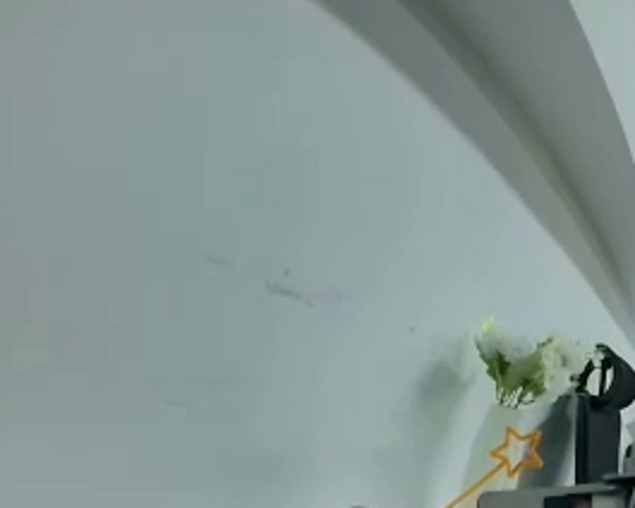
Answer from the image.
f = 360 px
Operator: depth of point [466, 130]
[inches] No need to be exact. Say it as you would aloud.
Robot: twenty inches
Operator: Looking at this photo, what's the depth of point [176, 298] in inches? No need to be exact. Say it as you would aloud.
Robot: eleven inches
Operator: Which sits further from the lens, point [104, 178] or point [415, 375]?
Robot: point [415, 375]
Operator: depth from camera for point [561, 195]
[inches] No need to be exact. Say it as you would aloud.
Robot: twenty-eight inches
Operator: Need depth of point [521, 279] from the camera. [inches] No need to be exact. Say it as you would aloud.
Robot: twenty-four inches
Operator: Compute the depth of point [204, 63] in camera coordinates. [inches] No need to be exact. Say it as you would aloud.
Robot: twelve inches
Operator: Distance from point [176, 298] to point [561, 195] in inches? No need to be exact. Say it as you would aloud.
Robot: thirty-two inches
